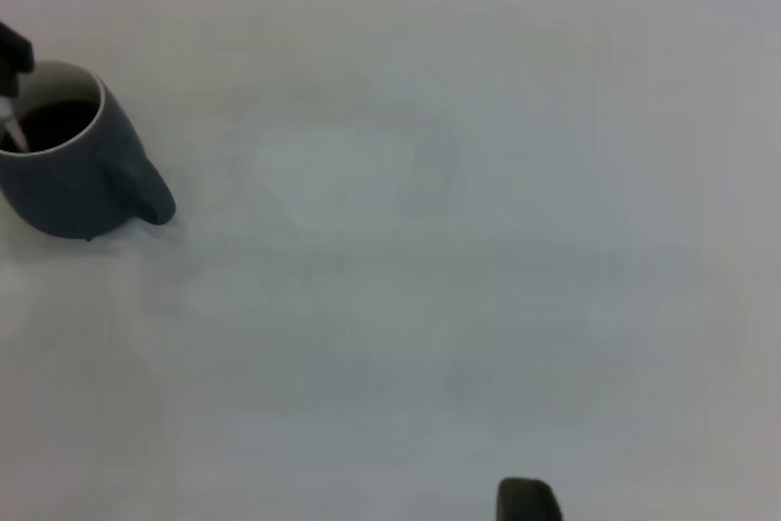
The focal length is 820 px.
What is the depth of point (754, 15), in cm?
68.2
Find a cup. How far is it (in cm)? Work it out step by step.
Location: (76, 189)
Endpoints: (7, 198), (131, 125)
Size in the image = sqrt((131 - 7)^2 + (198 - 125)^2) = 144 px
Real size ≈ 9.2 cm
Depth = focal length * real size / size in the image = 820 * 9.2 / 144 = 52.4 cm
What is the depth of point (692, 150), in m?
0.61
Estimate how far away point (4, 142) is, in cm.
53.4
